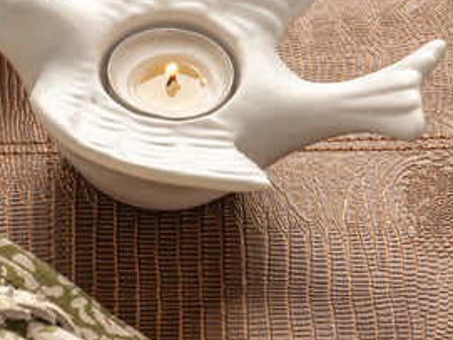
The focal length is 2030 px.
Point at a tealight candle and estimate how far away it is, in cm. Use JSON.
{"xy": [169, 72], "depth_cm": 62.1}
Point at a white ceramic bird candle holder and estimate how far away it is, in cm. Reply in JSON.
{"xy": [189, 67], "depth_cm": 63.1}
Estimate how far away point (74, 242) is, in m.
0.64
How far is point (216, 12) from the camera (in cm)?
63.1
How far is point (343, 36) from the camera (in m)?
0.69
